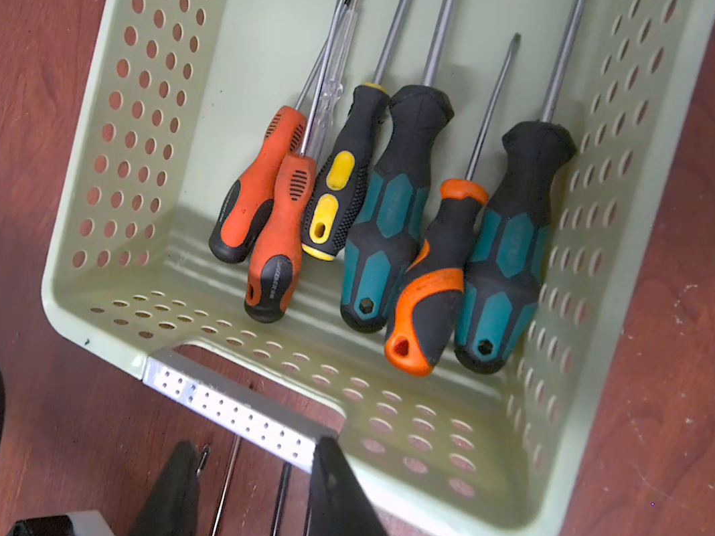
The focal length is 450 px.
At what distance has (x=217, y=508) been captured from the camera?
259 mm

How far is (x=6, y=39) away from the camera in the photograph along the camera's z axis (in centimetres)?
28.9

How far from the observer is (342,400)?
197mm

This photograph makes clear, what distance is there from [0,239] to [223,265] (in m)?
0.194

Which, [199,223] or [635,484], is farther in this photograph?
[199,223]

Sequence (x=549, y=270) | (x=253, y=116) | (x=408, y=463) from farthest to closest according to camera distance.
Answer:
(x=253, y=116), (x=549, y=270), (x=408, y=463)

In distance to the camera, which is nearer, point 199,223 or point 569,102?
point 569,102

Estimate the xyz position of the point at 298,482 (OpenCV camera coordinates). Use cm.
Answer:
(-3.4, 10.5, 25.1)

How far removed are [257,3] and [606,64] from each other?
0.575ft

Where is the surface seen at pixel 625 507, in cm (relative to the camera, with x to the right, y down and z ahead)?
(10.6, 9.0, 22.4)

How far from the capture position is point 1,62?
0.952 ft

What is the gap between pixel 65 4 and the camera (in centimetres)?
27.7

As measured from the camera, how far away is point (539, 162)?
0.203m

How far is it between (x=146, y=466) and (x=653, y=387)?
26.3cm

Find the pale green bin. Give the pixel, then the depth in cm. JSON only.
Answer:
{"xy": [152, 94], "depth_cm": 21.2}

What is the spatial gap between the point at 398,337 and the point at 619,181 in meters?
0.092

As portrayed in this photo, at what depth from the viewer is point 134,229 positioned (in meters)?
0.230

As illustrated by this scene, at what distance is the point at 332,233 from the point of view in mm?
220
